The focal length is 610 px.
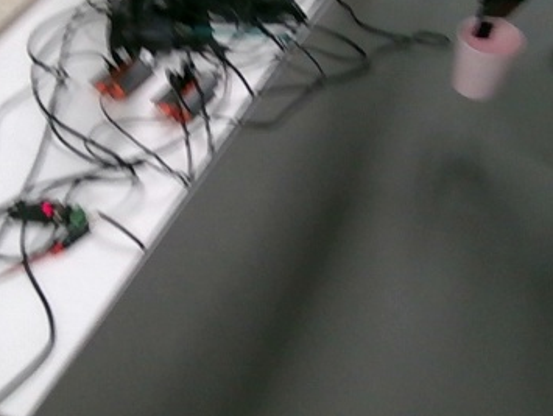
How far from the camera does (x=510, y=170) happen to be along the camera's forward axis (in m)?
0.868

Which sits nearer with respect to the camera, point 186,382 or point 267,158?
point 186,382

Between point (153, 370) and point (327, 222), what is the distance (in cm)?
29.1

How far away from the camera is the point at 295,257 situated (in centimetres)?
73.3

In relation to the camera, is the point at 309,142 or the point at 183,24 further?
the point at 183,24

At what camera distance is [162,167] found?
2.727 ft

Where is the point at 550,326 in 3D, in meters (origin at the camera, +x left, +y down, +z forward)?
(-0.315, 0.136, 0.686)

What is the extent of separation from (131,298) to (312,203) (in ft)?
0.868

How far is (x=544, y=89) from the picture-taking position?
101.3 centimetres

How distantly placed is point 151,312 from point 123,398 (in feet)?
0.341

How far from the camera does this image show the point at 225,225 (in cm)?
76.2

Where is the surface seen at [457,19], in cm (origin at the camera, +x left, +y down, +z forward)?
(-34.1, -35.5, 115.3)

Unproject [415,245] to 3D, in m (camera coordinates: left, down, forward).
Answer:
(-0.174, 0.047, 0.758)

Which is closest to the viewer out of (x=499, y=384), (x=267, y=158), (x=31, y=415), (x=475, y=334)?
(x=31, y=415)

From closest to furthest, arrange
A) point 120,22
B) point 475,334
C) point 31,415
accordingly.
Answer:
1. point 31,415
2. point 475,334
3. point 120,22

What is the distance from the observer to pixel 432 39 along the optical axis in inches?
43.06

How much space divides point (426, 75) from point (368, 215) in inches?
13.71

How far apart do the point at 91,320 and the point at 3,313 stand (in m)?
0.097

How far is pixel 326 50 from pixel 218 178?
362mm

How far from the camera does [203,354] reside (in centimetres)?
63.6

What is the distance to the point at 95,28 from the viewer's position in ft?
3.473

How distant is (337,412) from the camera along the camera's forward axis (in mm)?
600
